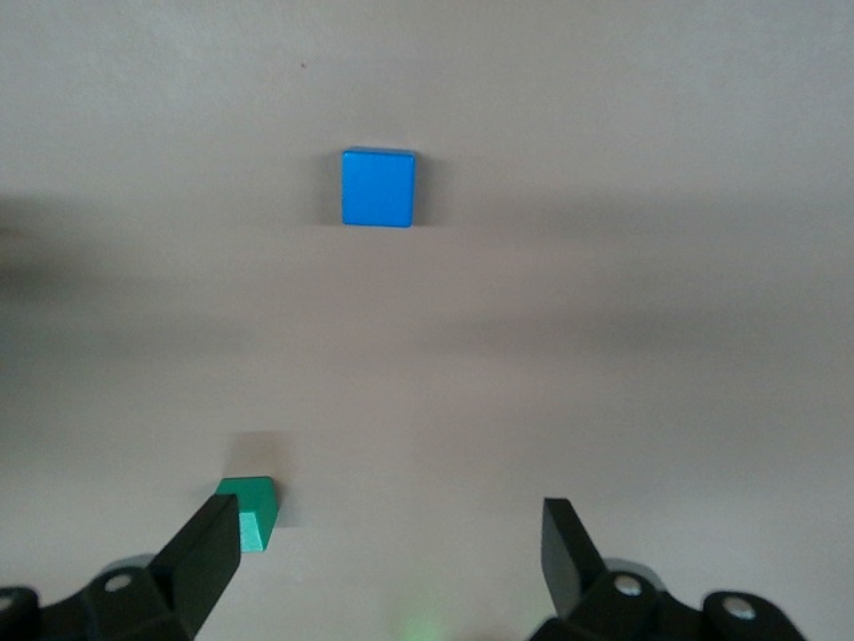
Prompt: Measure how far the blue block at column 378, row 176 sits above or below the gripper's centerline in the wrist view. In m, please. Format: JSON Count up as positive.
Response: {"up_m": 0.137}

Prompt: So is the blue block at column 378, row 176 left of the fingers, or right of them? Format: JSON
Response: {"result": "left"}

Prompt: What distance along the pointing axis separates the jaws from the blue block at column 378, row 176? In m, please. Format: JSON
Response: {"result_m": 0.209}

